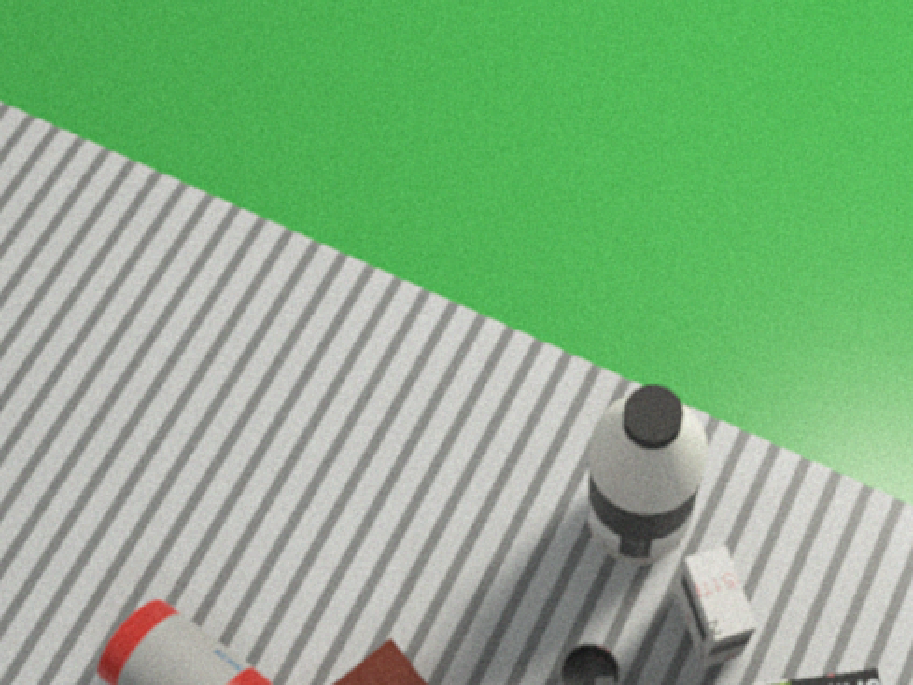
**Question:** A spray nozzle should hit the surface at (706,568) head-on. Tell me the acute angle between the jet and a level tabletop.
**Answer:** 90°.

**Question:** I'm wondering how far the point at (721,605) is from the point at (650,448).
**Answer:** 11.1 cm.

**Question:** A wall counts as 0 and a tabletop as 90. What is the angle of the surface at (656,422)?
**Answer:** 90°.

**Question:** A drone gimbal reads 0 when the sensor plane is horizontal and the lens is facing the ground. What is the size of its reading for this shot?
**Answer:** 24°.

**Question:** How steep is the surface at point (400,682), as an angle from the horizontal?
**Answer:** 0°.

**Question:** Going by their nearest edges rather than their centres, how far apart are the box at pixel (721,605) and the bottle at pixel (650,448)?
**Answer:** 2.1 cm.

